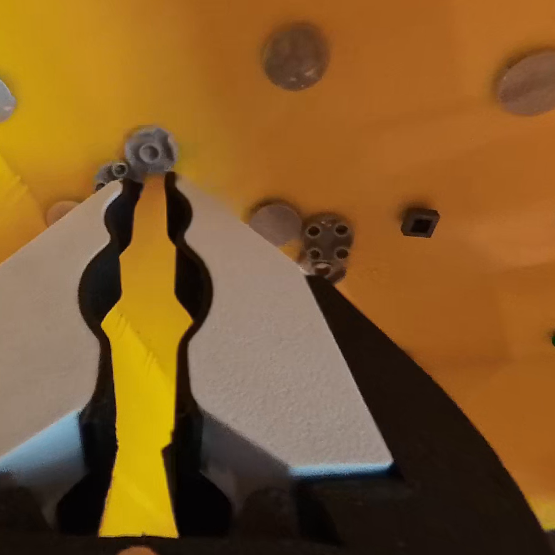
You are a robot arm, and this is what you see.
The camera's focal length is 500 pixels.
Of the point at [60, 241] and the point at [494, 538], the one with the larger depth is the point at [60, 241].
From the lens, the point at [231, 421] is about 7.2 centimetres away.
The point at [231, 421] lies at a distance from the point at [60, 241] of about 5.3 centimetres.
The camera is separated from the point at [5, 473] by 6.0 centimetres.
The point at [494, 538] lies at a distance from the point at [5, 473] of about 5.8 centimetres.
